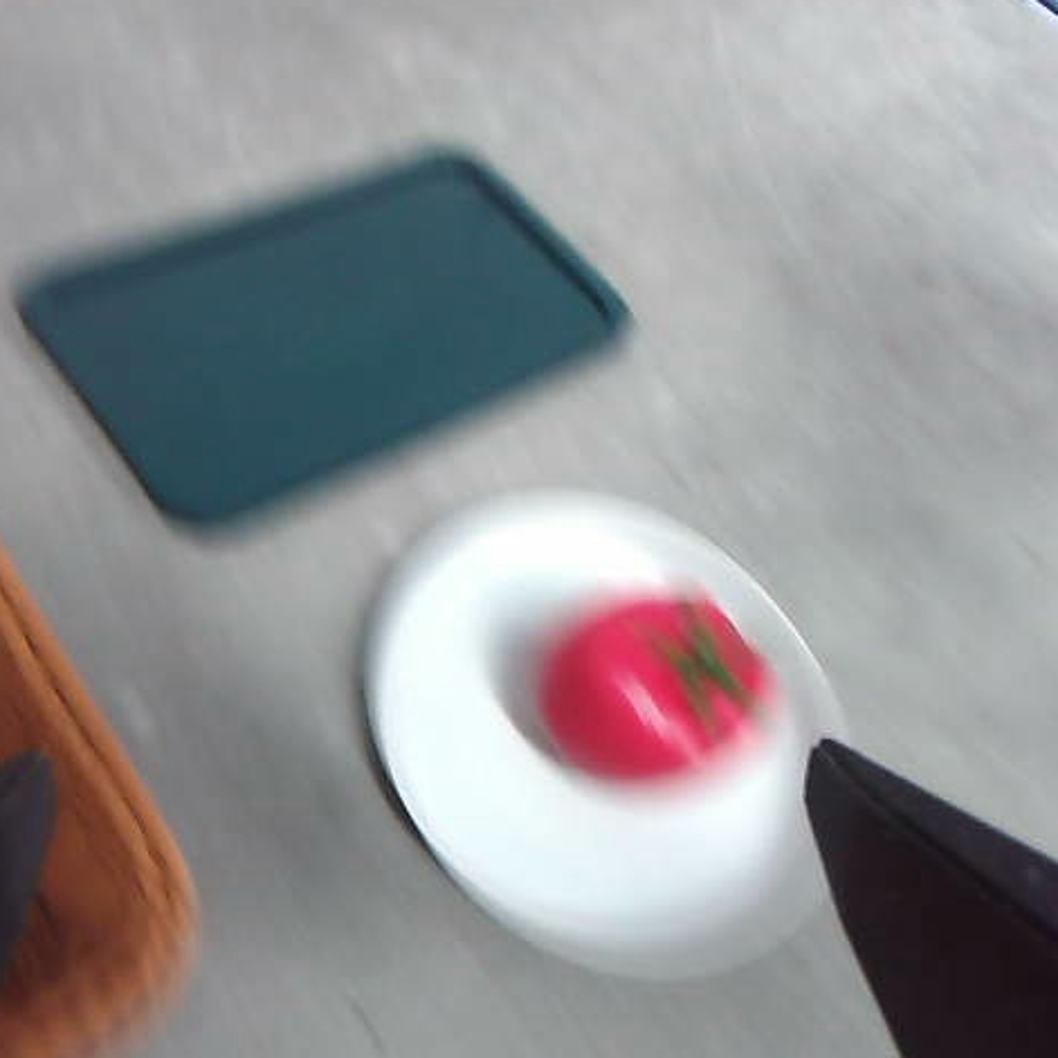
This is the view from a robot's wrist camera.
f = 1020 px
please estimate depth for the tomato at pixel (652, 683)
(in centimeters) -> 35.5 cm.
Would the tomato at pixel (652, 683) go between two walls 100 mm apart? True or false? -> True.
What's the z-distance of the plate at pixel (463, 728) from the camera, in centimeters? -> 39.1 cm.
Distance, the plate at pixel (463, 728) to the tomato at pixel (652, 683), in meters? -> 0.077 m.
